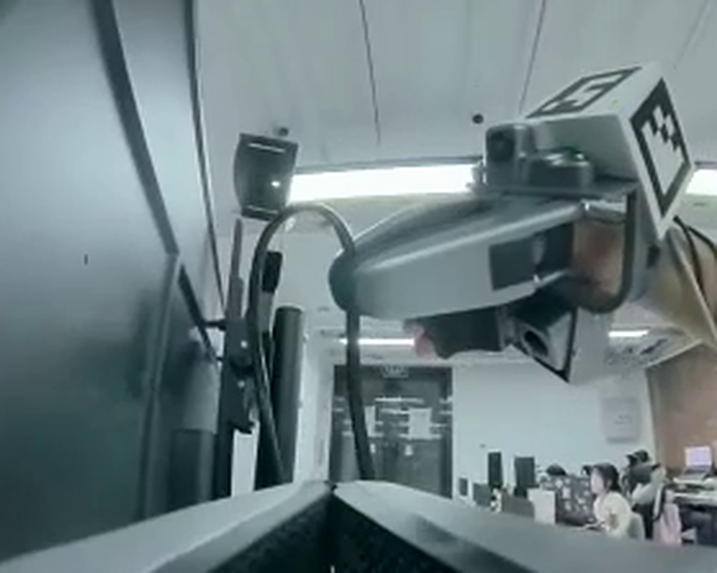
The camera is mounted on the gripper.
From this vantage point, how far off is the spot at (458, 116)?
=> Roughly 189.6 cm.
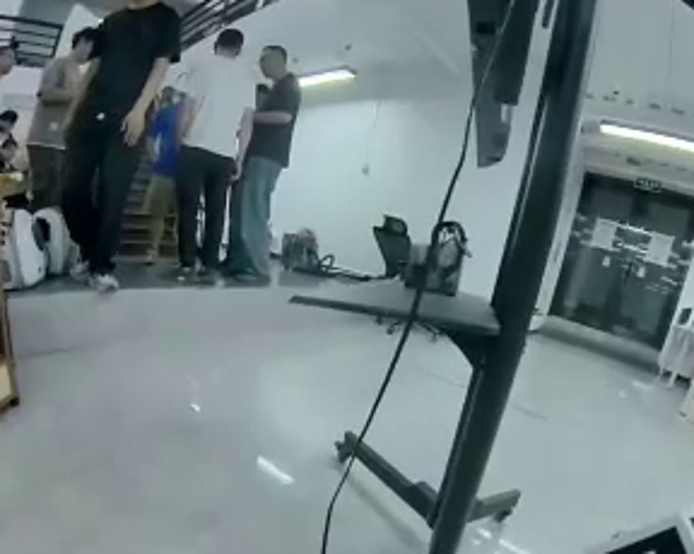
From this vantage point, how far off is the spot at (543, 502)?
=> Roughly 92.6 cm.
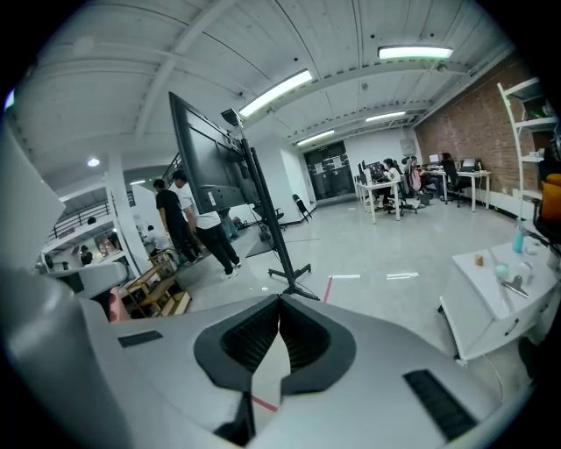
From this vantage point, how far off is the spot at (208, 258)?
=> Roughly 252.8 cm.
